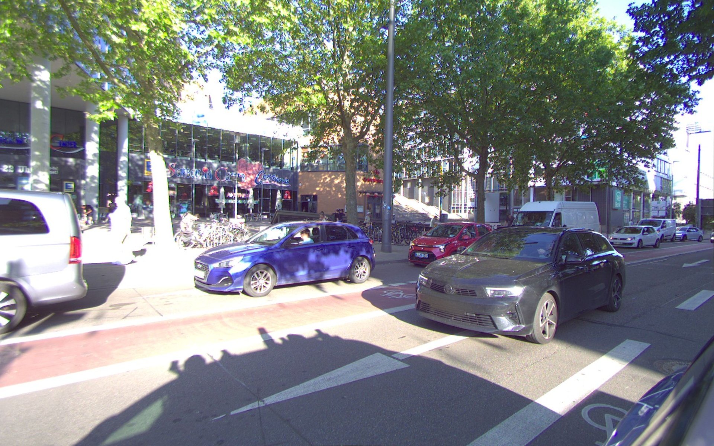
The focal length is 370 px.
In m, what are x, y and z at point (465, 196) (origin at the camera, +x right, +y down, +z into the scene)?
(21.94, -4.09, 71.30)

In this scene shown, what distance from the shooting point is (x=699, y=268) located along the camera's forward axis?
12223 mm

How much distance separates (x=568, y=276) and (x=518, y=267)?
37.1 inches

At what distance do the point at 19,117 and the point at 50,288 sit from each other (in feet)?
138

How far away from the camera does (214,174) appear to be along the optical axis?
4017cm

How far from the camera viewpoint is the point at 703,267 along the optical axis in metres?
12.7

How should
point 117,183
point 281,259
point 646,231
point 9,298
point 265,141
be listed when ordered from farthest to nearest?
point 265,141 > point 117,183 > point 646,231 > point 281,259 > point 9,298

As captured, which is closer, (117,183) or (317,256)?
(317,256)

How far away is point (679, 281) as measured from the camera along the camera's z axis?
30.3 ft

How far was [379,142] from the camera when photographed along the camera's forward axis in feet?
60.5

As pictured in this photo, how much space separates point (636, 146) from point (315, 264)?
30974 millimetres

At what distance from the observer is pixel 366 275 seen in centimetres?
902

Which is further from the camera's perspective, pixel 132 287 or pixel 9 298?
pixel 132 287

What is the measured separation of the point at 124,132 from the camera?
34157 mm

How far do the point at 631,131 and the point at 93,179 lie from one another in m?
37.4

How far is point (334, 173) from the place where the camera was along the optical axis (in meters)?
45.1

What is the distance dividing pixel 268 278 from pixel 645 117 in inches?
1240

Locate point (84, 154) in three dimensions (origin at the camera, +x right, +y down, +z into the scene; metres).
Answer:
(-19.47, -4.49, 26.81)

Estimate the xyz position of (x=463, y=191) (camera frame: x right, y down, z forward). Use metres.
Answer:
(21.22, -4.91, 70.45)

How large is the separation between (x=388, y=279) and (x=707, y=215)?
223 feet

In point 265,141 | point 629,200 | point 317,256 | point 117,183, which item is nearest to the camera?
point 317,256

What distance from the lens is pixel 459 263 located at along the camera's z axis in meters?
5.15
